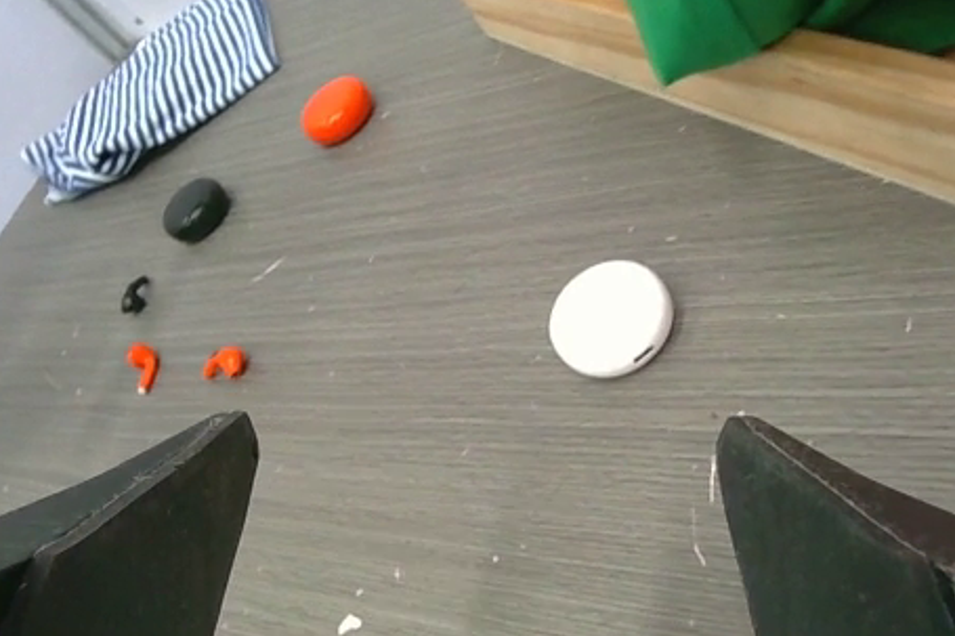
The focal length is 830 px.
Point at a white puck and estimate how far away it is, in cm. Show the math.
Location: (611, 324)
Edge pixels: (558, 354), (661, 286)
Span in the image = √((661 − 558)² + (354 − 286)²) = 123 px
Physical span ≈ 4.8 cm
Distance from the camera = focal length × physical span / span in the image = 830 × 4.8 / 123 = 32.4 cm
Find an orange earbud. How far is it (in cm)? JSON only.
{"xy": [143, 357], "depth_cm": 49.5}
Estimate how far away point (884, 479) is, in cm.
25.1
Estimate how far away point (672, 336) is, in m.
0.319
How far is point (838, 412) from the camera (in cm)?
27.0
